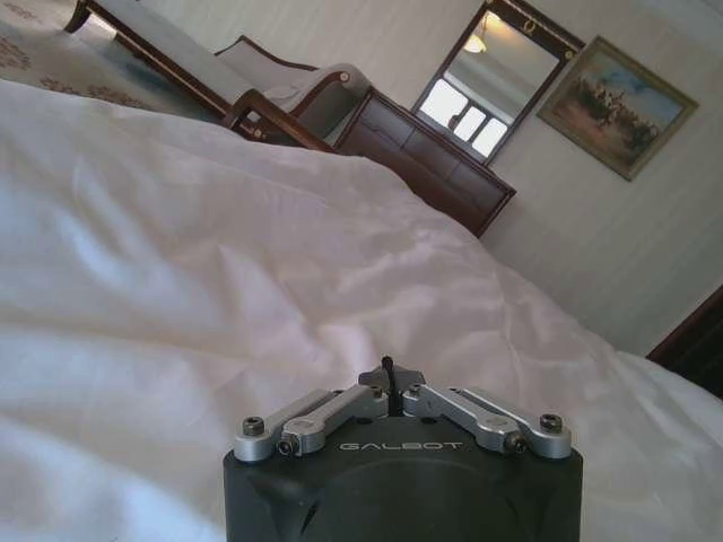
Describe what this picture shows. A robot gripper is held over rumpled white bedding in a tilted view of a room with wooden furniture, a mirror and a framed painting on the wall.
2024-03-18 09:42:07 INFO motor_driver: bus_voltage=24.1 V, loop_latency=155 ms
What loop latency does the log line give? 155 ms
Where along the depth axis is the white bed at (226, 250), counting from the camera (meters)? ~0.33 m
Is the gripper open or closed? The gripper looks closed.
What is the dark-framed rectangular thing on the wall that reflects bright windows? A mirror.
